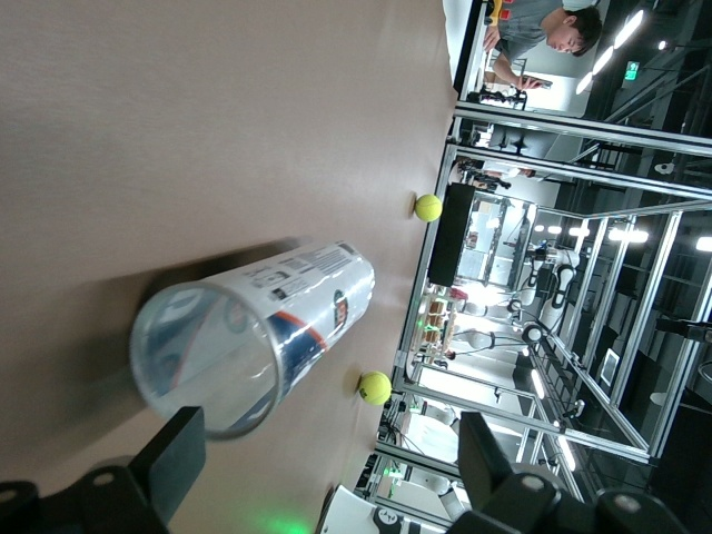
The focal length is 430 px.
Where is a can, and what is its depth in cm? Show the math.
Pixel: (224, 344)
Edges: (202, 280), (303, 375)
Size in pixels = √((303 − 202)² + (375 − 280)²) = 139 px
Physical size ≈ 6.9 cm
Depth = focal length × physical size ÷ size in pixels = 430 × 6.9 ÷ 139 = 21.3 cm
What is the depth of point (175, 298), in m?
0.198
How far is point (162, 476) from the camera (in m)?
0.119
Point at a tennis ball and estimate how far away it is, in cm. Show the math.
Pixel: (374, 384)
Edges: (374, 372), (374, 404)
Size in pixels = 404 − 372 = 32 px
Physical size ≈ 6.6 cm
Depth = focal length × physical size ÷ size in pixels = 430 × 6.6 ÷ 32 = 88.7 cm
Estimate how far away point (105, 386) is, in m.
0.190
